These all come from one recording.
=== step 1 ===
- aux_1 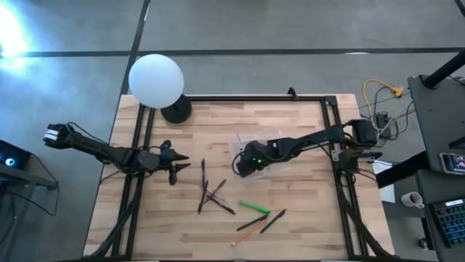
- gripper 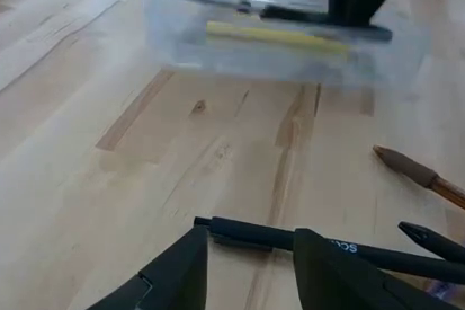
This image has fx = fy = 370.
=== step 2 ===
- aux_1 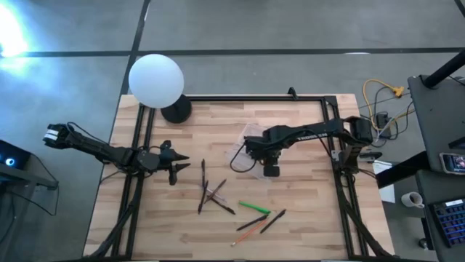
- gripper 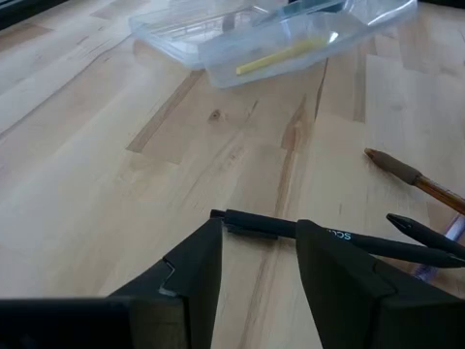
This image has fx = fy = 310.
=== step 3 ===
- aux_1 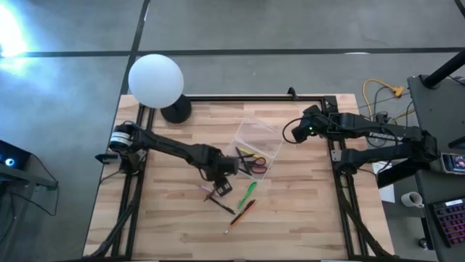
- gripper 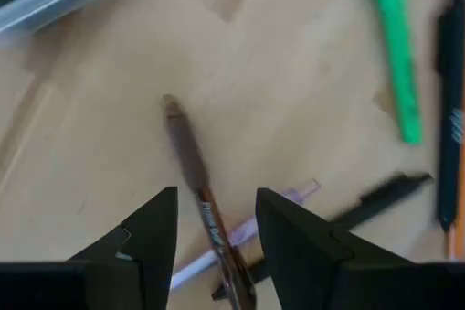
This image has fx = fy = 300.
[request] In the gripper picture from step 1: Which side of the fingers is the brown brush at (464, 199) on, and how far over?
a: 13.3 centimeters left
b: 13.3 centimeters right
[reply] b
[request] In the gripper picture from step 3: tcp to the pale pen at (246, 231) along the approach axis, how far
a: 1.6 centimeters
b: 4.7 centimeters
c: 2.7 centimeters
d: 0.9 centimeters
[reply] b
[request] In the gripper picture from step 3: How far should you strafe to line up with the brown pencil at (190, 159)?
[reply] 1.0 centimeters left
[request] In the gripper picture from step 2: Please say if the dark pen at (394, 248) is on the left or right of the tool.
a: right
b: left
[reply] a
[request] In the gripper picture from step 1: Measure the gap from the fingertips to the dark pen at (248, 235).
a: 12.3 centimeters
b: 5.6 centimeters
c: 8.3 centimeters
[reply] c
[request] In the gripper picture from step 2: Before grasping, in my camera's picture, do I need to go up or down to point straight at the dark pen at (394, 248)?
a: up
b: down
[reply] b
